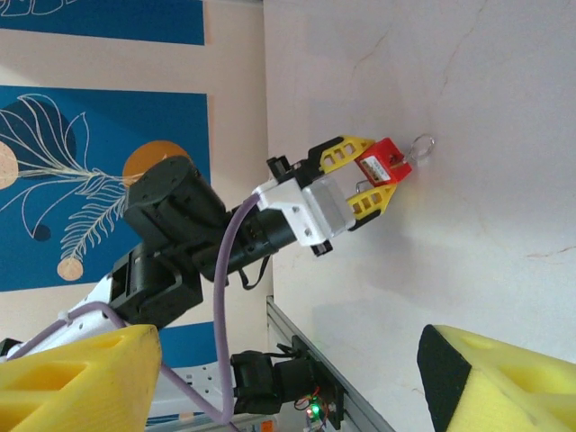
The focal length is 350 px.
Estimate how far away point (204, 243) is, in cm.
31.2
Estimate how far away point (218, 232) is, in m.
0.306
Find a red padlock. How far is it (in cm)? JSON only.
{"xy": [382, 162], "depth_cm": 31.5}
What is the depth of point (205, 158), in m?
0.812
